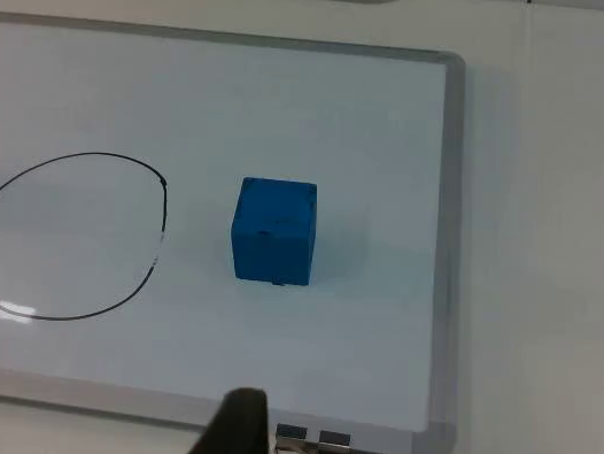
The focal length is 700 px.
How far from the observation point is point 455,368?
0.43 metres

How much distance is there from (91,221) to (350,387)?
22.7 cm

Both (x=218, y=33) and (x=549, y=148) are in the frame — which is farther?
(x=218, y=33)

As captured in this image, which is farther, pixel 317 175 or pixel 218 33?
pixel 218 33

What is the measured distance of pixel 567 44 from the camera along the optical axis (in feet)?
2.18

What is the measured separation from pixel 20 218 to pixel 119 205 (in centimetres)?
7.1

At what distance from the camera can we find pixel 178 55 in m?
0.64

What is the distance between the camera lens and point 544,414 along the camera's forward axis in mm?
412

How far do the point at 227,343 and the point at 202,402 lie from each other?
43 millimetres

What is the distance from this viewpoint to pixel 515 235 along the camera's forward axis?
0.51m

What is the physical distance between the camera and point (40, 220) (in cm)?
50.9

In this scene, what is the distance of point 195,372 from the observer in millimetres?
424

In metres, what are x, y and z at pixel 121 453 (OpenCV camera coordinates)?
(-0.103, 0.129, 0.397)

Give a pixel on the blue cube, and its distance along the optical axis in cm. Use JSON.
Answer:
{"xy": [273, 231], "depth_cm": 43.0}

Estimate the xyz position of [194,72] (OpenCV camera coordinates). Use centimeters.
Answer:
(-9.5, -13.7, 62.7)

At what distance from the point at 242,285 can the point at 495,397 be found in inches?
6.87

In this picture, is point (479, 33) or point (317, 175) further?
point (479, 33)

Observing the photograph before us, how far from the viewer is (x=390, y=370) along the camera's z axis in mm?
424
